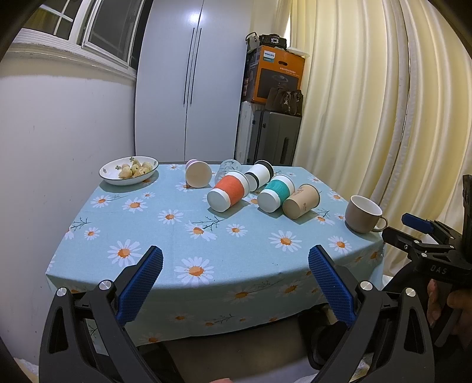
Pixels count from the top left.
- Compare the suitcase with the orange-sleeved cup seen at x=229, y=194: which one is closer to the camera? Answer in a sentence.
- Between the orange-sleeved cup seen at x=229, y=194 and the suitcase, the nearer to the camera turns out to be the orange-sleeved cup.
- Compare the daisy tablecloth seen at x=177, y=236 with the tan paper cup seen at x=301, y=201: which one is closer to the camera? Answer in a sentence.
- Between the tan paper cup seen at x=301, y=201 and the daisy tablecloth, the nearer to the camera turns out to be the daisy tablecloth.
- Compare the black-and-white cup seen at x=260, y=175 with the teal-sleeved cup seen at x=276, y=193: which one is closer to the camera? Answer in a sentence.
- Between the teal-sleeved cup seen at x=276, y=193 and the black-and-white cup seen at x=260, y=175, the nearer to the camera turns out to be the teal-sleeved cup.
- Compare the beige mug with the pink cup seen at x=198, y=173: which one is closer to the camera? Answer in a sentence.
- Between the pink cup seen at x=198, y=173 and the beige mug, the nearer to the camera turns out to be the beige mug.
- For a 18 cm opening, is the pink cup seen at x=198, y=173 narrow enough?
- yes
